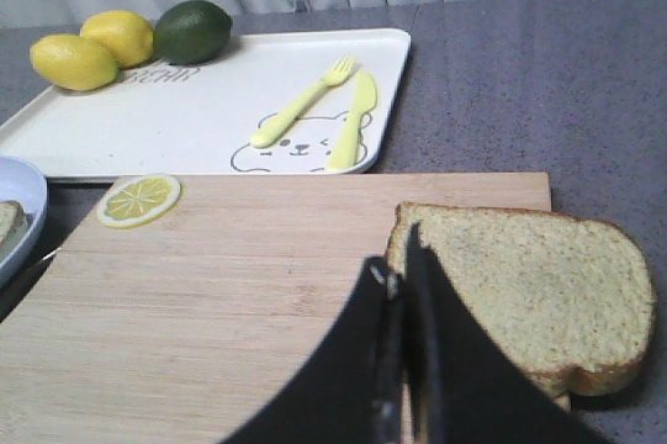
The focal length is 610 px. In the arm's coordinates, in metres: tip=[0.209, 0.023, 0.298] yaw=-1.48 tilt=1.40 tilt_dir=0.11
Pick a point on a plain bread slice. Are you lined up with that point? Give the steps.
Plain bread slice: pixel (524, 286)
Going straight down, the gripper lands: below the picture
Error right in the picture ≈ 0.044 m
Error up in the picture ≈ 0.151 m
Picture right, in the arm's axes = (cos(yaw), sin(yaw)) = (cos(-1.48), sin(-1.48)) = (0.091, -0.996)
Picture up, in the arm's axes = (-sin(yaw), cos(yaw)) = (0.996, 0.091)
Move = error right × picture right + error up × picture up = 0.044 × (0.091, -0.996) + 0.151 × (0.996, 0.091) = (0.154, -0.030) m
New position = tip + move = (0.209, 0.023) + (0.154, -0.030) = (0.363, -0.007) m
Length of the move = √(0.154² + (-0.030)²) = 0.157 m
Lined up (within 0.02 m)? 0.157 ≥ 0.02, so no
